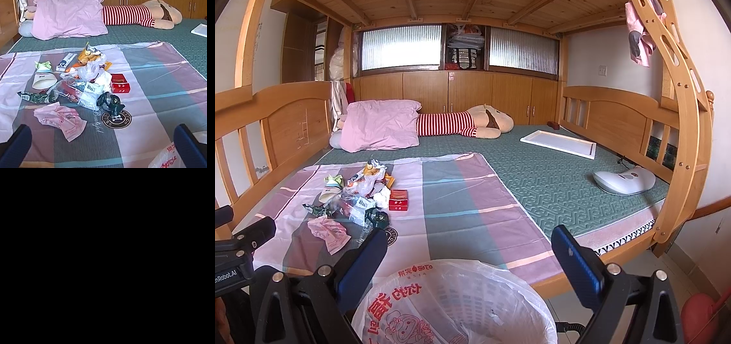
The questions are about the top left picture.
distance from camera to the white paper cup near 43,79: 56.9 cm
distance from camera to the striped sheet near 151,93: 55.4 cm
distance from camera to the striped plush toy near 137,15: 122.2 cm
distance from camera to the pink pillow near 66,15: 104.2 cm
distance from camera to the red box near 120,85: 56.0 cm
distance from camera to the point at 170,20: 121.8 cm
